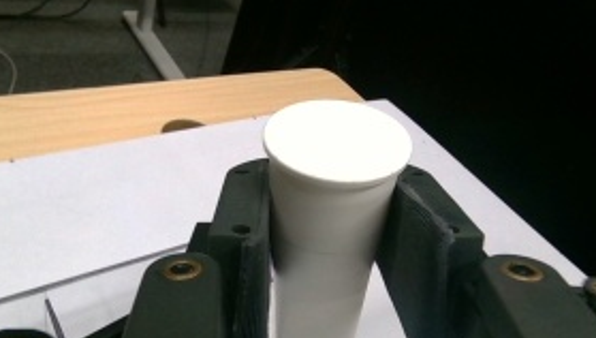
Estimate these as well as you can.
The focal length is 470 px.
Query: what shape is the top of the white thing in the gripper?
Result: its top is round, looking like an oval from this angle.
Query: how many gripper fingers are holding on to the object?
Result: there are two gripper fingers holding it.
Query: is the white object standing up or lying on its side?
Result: standing upright
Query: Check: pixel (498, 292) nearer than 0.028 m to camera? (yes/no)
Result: No
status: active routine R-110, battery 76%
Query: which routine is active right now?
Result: R-110
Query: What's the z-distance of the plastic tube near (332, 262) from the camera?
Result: Roughly 0.096 m from the viewpoint.
